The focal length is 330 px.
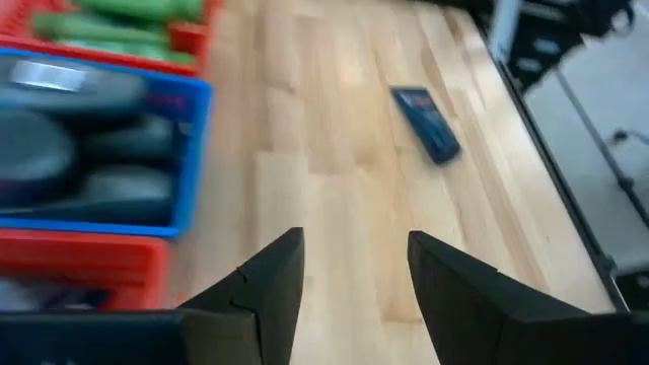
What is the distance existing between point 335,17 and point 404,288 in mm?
323

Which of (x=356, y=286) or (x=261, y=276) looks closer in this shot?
(x=261, y=276)

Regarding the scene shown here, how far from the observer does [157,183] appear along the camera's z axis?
0.20 m

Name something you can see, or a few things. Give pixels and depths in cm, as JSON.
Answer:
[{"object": "flat dark sachet", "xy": [426, 125], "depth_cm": 32.0}]

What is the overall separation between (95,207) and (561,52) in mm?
714

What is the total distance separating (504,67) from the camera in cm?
44.5

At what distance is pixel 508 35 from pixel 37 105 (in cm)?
51.2

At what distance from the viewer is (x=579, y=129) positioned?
1.89 metres

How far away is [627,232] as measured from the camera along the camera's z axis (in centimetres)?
156.7

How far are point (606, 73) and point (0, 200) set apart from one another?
3.12 meters

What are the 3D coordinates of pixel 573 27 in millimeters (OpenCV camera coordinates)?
(411, -264, 543)

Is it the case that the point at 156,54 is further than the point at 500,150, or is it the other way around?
the point at 500,150

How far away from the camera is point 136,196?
190 mm

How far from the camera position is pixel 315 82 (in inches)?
13.19

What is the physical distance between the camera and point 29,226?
0.15 m

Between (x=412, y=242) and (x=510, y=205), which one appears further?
(x=510, y=205)

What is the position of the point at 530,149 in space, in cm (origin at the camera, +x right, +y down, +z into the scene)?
(23.3, -4.1, 37.3)

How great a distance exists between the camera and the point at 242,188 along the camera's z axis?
257 millimetres
